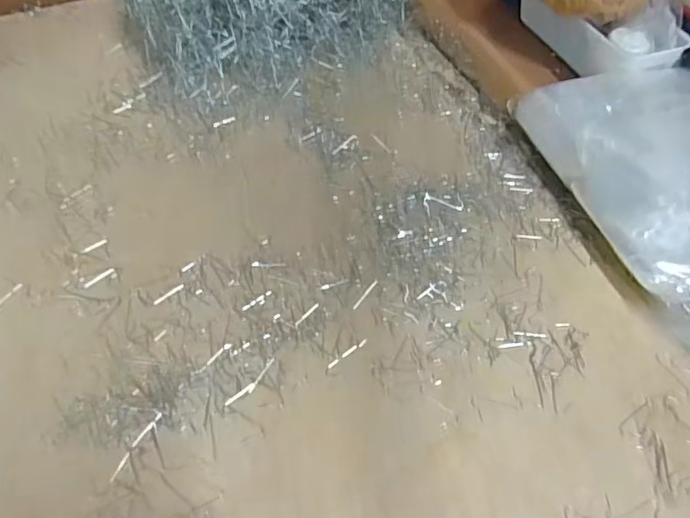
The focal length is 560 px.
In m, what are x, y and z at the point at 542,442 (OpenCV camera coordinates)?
(0.135, 0.125, 0.369)

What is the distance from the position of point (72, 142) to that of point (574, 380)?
49.6 cm

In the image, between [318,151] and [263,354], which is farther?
[318,151]

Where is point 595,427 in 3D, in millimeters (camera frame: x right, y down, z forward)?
(176, 118, 375)

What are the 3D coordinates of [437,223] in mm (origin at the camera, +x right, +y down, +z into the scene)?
(82, -31, 487)

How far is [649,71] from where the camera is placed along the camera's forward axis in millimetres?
520

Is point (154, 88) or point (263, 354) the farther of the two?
point (154, 88)

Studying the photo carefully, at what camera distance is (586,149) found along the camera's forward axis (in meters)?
0.49

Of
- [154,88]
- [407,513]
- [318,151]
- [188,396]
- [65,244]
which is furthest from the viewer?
[154,88]

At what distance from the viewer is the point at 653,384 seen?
1.287 feet

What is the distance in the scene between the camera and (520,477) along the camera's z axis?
0.36 meters

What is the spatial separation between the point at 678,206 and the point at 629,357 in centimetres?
12.8

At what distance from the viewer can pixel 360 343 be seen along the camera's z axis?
1.367ft

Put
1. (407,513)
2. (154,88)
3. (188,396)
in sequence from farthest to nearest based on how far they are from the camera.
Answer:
(154,88) → (188,396) → (407,513)

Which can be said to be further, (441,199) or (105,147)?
(105,147)

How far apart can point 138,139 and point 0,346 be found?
22.7 cm

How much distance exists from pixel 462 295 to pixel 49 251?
0.34 m

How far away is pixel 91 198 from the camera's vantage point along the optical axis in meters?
0.51

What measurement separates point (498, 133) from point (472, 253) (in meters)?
0.16

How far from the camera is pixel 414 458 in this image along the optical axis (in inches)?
14.33

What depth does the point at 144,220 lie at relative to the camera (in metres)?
0.49

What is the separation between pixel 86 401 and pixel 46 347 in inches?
2.29

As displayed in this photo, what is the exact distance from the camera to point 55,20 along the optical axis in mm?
702
